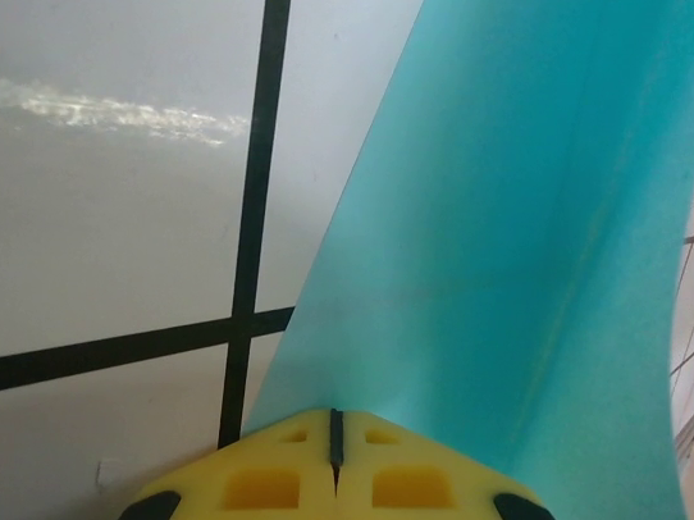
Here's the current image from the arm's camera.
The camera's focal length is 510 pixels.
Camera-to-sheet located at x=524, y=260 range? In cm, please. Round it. 13 cm
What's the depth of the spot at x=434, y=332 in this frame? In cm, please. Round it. 11 cm
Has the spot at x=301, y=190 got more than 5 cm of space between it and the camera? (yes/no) yes
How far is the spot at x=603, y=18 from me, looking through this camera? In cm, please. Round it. 13 cm
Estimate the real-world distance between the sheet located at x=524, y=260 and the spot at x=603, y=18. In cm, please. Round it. 6 cm
